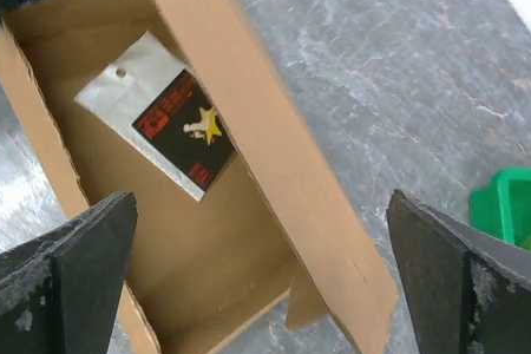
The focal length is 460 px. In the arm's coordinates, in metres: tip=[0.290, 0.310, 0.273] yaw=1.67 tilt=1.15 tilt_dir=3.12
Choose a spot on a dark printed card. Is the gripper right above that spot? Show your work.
Dark printed card: pixel (181, 123)
Going straight down, the gripper lands at: (186, 238)
Gap right in the image ≈ -0.009 m
Gap up in the image ≈ 0.093 m
Image right, in the arm's axes = (cos(yaw), sin(yaw)) = (cos(1.67), sin(1.67)) = (-0.099, 0.995)
Image up, in the arm's axes = (-sin(yaw), cos(yaw)) = (-0.995, -0.099)
Move = gap right × image right + gap up × image up = -0.009 × (-0.099, 0.995) + 0.093 × (-0.995, -0.099) = (-0.092, -0.018) m
New position = tip + move = (0.290, 0.310) + (-0.092, -0.018) = (0.198, 0.292) m
Length of the move = √((-0.092)² + (-0.018)²) = 0.094 m
Lined up (within 0.02 m)? 0.094 ≥ 0.02, so no
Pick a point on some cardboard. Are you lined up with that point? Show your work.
Cardboard: pixel (225, 256)
Going straight down, the gripper lands at: (186, 238)
Gap right in the image ≈ 0.033 m
Gap up in the image ≈ -0.014 m
Image right, in the arm's axes = (cos(yaw), sin(yaw)) = (cos(1.67), sin(1.67)) = (-0.099, 0.995)
Image up, in the arm's axes = (-sin(yaw), cos(yaw)) = (-0.995, -0.099)
Move = gap right × image right + gap up × image up = 0.033 × (-0.099, 0.995) + (-0.014) × (-0.995, -0.099) = (0.011, 0.034) m
New position = tip + move = (0.290, 0.310) + (0.011, 0.034) = (0.301, 0.344) m
Length of the move = √(0.011² + 0.034²) = 0.036 m
Lined up (within 0.02 m)? 0.036 ≥ 0.02, so no
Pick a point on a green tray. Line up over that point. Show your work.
Green tray: pixel (524, 202)
Going straight down, the gripper lands at: (186, 238)
Gap right in the image ≈ 0.355 m
Gap up in the image ≈ 0.039 m
Image right, in the arm's axes = (cos(yaw), sin(yaw)) = (cos(1.67), sin(1.67)) = (-0.099, 0.995)
Image up, in the arm's axes = (-sin(yaw), cos(yaw)) = (-0.995, -0.099)
Move = gap right × image right + gap up × image up = 0.355 × (-0.099, 0.995) + 0.039 × (-0.995, -0.099) = (-0.074, 0.349) m
New position = tip + move = (0.290, 0.310) + (-0.074, 0.349) = (0.216, 0.659) m
Length of the move = √((-0.074)² + 0.349²) = 0.357 m
Lined up before moving (within 0.02 m)? 0.357 ≥ 0.02, so no
